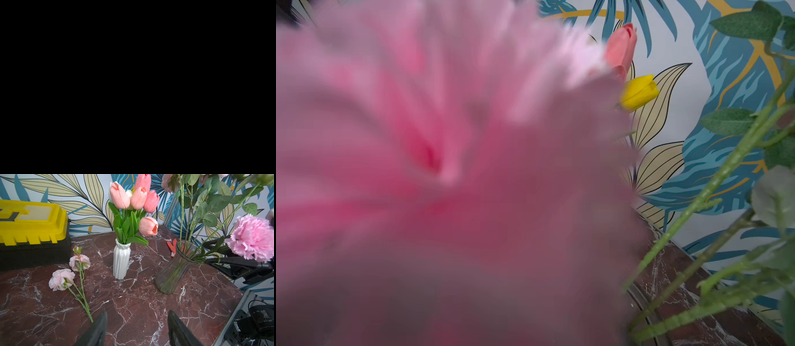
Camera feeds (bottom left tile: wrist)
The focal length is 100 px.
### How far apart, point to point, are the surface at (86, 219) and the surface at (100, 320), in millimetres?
605

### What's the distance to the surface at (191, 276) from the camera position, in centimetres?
54.4

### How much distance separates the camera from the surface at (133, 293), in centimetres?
40.4

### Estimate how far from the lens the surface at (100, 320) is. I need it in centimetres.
8.1

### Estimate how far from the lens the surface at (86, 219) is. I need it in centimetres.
55.7

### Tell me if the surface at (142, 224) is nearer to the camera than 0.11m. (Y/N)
N

